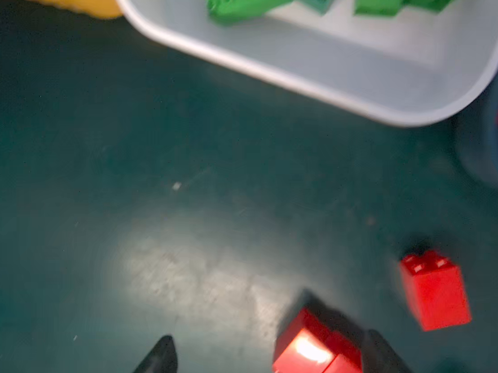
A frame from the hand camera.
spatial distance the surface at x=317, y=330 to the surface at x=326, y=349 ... 1.5 centimeters
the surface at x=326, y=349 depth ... 22.6 centimeters
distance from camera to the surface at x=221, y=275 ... 26.8 centimeters
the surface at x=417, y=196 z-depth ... 23.4 centimeters
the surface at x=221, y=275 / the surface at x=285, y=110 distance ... 14.3 centimeters
